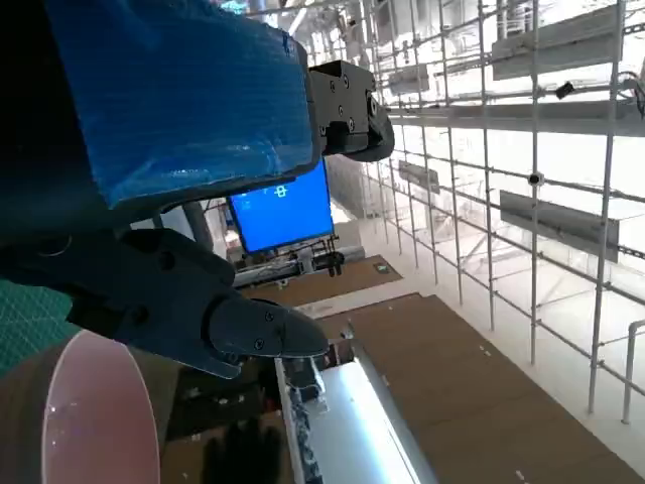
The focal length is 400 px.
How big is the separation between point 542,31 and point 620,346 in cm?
208.1

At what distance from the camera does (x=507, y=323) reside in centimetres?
329.1

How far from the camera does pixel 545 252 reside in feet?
10.087

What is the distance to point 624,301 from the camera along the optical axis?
2.519 meters

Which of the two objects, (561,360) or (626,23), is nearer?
(626,23)

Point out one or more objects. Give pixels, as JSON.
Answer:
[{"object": "blue screen", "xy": [280, 213]}]

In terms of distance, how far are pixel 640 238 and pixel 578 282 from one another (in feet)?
1.947

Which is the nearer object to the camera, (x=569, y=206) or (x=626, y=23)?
(x=626, y=23)

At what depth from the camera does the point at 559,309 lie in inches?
116.31

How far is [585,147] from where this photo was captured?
2498 millimetres

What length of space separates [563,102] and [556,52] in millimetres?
304

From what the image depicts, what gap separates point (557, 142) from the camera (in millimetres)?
2697

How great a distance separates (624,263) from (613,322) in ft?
1.332

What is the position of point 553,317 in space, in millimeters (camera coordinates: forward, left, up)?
(3007, -1784, -556)

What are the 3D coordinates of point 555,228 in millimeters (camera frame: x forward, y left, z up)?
(2898, -1733, 120)

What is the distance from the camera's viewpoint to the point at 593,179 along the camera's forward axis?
2.504 meters

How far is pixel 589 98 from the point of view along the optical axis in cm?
234.5
